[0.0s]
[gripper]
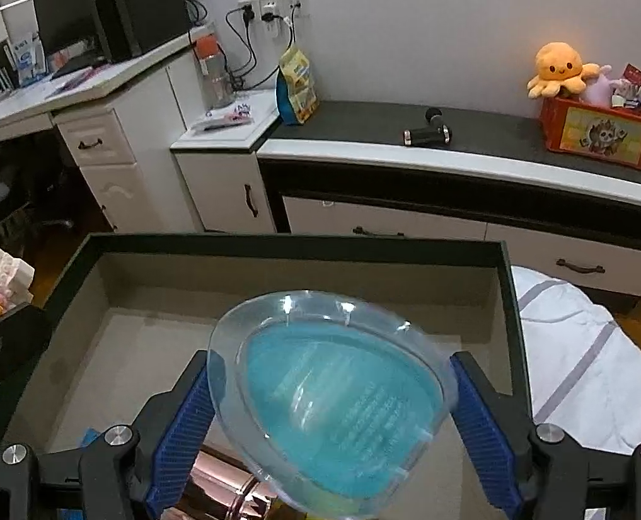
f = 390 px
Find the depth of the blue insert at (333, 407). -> About 10.8 centimeters.
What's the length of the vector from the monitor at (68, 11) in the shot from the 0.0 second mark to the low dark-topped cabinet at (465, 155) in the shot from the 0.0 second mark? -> About 153.8 centimeters.
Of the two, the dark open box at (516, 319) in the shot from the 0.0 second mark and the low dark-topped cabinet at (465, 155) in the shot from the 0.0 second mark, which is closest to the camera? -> The dark open box.
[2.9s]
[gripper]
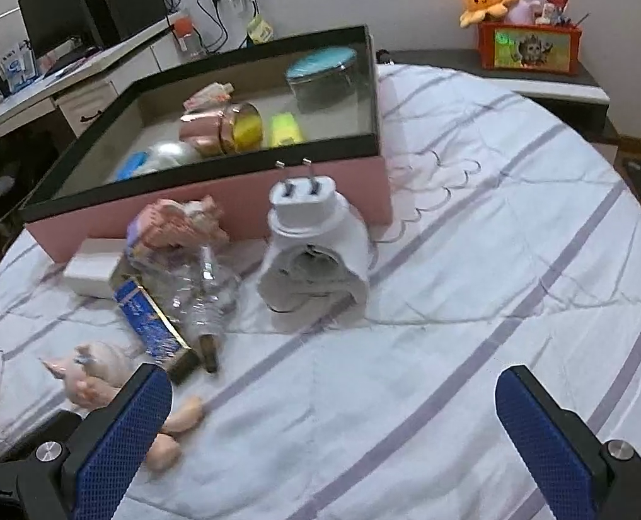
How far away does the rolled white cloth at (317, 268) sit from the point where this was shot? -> About 18.6 centimeters.
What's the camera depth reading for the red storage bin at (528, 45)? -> About 91.8 centimeters.
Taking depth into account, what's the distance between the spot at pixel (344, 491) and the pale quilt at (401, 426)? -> About 3.4 centimeters.
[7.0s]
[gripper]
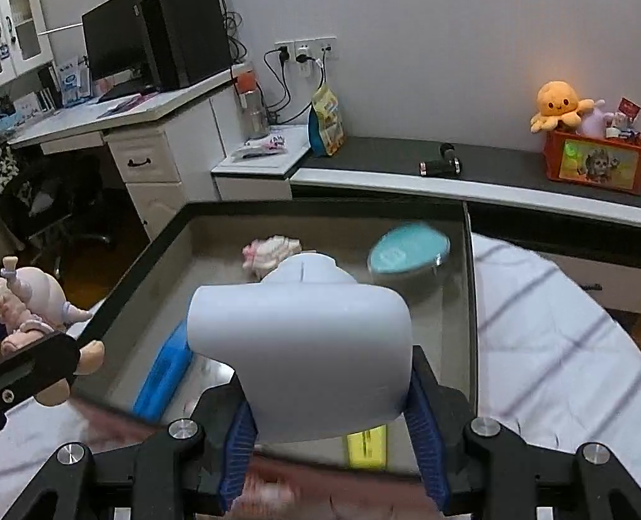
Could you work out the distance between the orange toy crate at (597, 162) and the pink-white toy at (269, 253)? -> About 104.7 centimeters.
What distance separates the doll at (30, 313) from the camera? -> About 13.5 centimeters.
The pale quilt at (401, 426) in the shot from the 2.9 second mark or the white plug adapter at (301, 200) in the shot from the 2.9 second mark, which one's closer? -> The pale quilt.
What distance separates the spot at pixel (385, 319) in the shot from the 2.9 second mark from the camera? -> About 17.7 centimeters.
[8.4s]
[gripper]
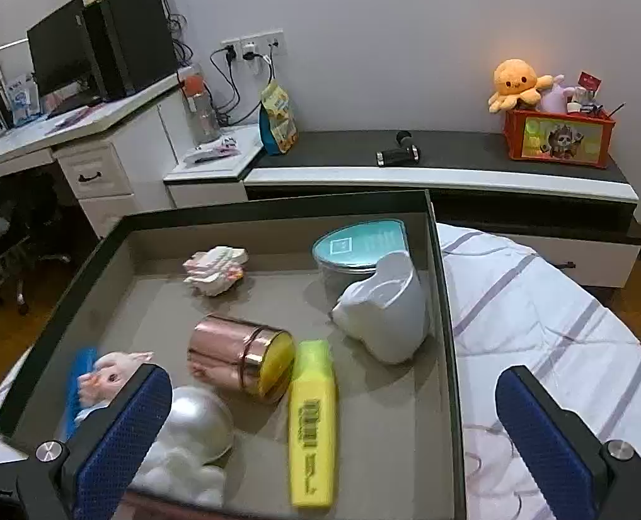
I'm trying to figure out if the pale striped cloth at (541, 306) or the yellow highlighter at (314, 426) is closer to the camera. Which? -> The yellow highlighter.
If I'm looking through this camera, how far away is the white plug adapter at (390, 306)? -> About 21.0 centimeters.
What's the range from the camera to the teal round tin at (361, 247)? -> About 27.3 centimeters.
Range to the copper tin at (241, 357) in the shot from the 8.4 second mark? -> About 20.3 centimeters.
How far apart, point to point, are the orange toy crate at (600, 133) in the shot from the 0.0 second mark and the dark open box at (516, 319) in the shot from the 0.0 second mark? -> About 96.7 centimeters.
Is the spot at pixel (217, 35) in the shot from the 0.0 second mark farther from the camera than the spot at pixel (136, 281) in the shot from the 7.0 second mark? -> Yes.
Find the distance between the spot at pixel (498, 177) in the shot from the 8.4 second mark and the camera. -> About 95.0 centimeters.
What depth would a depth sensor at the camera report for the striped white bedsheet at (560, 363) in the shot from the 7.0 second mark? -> About 23.4 centimeters.
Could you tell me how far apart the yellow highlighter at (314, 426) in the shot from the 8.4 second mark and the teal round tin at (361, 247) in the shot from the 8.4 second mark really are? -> About 12.9 centimeters.
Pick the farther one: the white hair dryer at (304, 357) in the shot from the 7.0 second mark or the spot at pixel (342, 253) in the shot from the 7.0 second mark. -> The spot at pixel (342, 253) in the shot from the 7.0 second mark.
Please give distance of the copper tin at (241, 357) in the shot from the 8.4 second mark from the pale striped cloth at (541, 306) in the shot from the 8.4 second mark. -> About 20.5 centimeters.
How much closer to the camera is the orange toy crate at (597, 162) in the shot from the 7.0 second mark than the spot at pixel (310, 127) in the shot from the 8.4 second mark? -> 47.3 centimeters.
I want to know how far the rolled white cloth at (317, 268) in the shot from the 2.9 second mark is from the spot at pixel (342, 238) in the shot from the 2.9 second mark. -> About 2.1 centimeters.
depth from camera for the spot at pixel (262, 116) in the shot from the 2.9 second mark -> About 34.6 centimeters.
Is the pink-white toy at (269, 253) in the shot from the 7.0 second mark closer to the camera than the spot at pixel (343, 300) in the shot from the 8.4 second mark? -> No.
